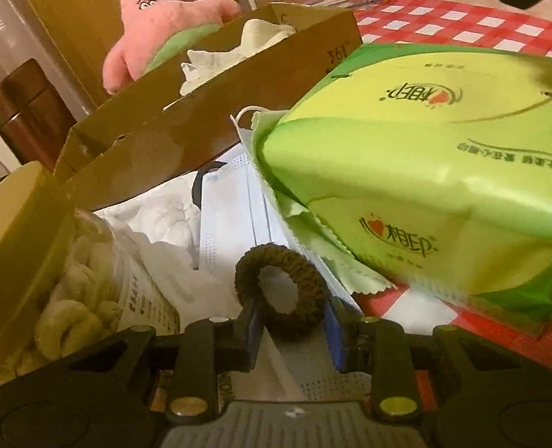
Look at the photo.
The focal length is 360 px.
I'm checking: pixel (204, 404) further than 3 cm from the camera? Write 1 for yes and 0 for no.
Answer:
1
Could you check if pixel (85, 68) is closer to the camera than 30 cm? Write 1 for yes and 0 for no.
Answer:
0
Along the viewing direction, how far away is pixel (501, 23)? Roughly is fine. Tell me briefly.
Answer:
The camera sees pixel (501, 23) at a depth of 30 cm.
